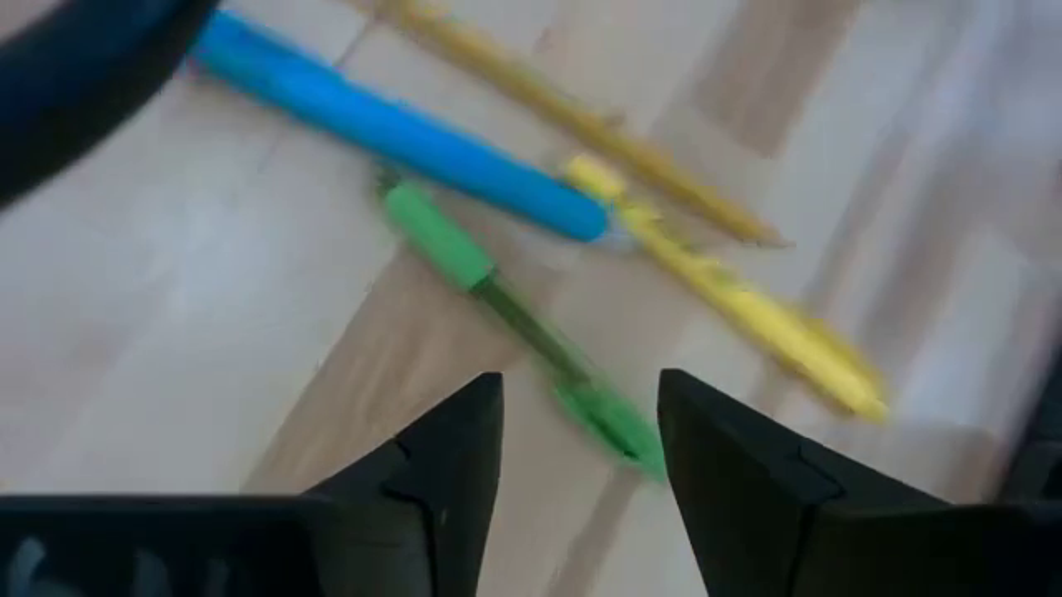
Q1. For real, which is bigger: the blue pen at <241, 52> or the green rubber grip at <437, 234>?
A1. blue pen

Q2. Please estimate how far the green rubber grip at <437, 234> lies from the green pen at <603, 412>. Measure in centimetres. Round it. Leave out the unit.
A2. 7

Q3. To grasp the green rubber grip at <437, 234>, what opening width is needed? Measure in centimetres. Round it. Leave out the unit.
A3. 1

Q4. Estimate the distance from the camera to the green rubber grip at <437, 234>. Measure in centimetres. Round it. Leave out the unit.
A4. 15

